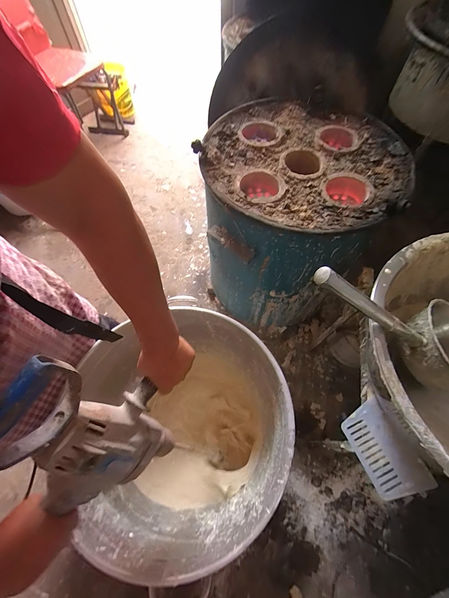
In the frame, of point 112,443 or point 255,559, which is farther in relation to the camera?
point 255,559

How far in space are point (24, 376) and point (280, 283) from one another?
66.3 centimetres

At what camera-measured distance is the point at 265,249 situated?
2.215 ft

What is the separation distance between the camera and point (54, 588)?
31.34 inches

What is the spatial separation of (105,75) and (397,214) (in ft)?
6.557

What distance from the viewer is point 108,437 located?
34.2cm

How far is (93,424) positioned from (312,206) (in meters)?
0.643

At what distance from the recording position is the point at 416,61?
3.152ft

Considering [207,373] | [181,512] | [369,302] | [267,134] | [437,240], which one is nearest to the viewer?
[369,302]

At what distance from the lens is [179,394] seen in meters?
0.932

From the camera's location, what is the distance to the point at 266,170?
0.709 m

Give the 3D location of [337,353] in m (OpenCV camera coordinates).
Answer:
(0.476, 0.228, 1.053)

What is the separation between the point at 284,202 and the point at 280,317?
1.673 feet

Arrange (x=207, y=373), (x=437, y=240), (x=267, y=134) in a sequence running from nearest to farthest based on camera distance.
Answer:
(x=437, y=240)
(x=267, y=134)
(x=207, y=373)

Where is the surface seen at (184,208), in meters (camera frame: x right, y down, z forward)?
(-0.245, -0.558, 1.536)

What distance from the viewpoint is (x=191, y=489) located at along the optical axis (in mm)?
789

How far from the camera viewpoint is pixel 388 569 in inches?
31.23

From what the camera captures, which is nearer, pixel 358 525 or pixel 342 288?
pixel 342 288

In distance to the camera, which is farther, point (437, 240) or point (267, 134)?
point (267, 134)

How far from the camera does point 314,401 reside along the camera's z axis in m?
1.039

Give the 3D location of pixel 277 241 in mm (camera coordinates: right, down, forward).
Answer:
(134, -143, 626)

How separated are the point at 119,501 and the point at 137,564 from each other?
21.6 cm

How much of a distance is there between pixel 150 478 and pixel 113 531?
286 millimetres
